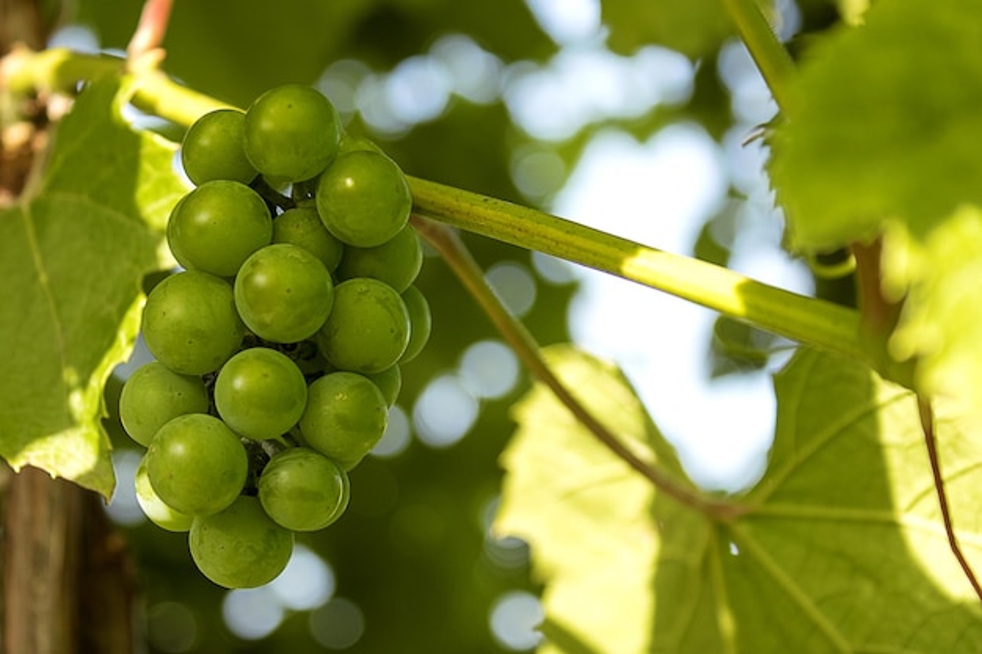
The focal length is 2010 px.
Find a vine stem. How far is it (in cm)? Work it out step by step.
Location: (648, 268)
Opposite edges: (410, 187), (858, 337)
Span in pixels = √((858 − 410)² + (337 − 187)²) = 472 px
Actual span ≈ 8.0 cm
Depth = focal length × actual span ÷ span in pixels = 2010 × 8.0 ÷ 472 = 34.1 cm
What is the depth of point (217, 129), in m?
0.354
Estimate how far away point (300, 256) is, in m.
0.333
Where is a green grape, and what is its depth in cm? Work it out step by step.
Location: (218, 228)
Opposite edges: (171, 248), (265, 206)
Span in pixels = √((265 − 171)² + (248 − 206)²) = 103 px
Actual span ≈ 1.7 cm
Depth = focal length × actual span ÷ span in pixels = 2010 × 1.7 ÷ 103 = 33.2 cm
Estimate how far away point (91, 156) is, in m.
0.422
